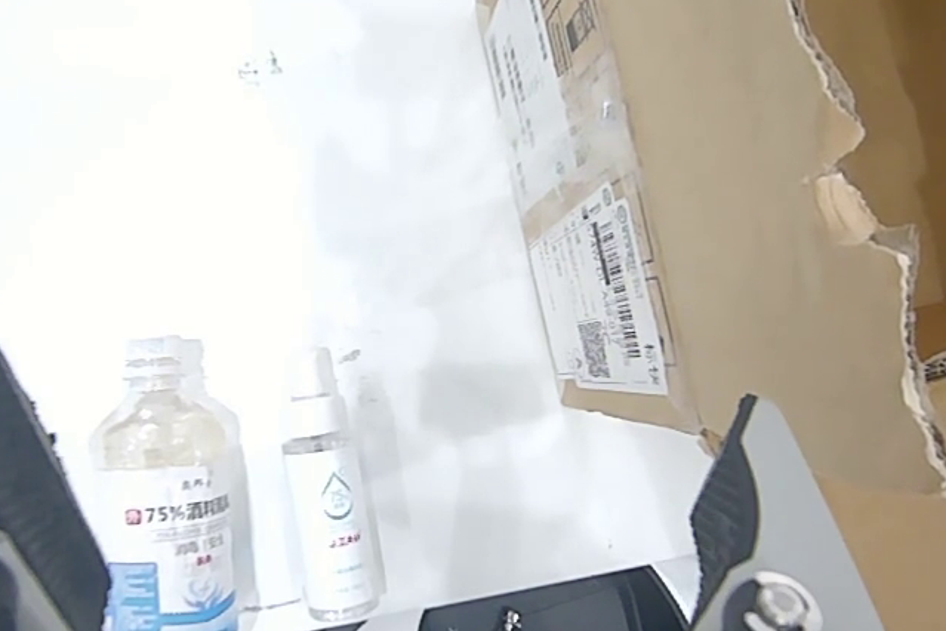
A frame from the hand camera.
<question>If the photo is flipped horizontally, on which side of the slimmer white spray bottle located at <332, 522> would the large bottle located at <162, 451> appear: right or left?</question>
<answer>right</answer>
<question>Loading items starting from the right side of the image, is the large bottle located at <162, 451> loaded before or after the slimmer white spray bottle located at <332, 522>?</question>
<answer>after</answer>
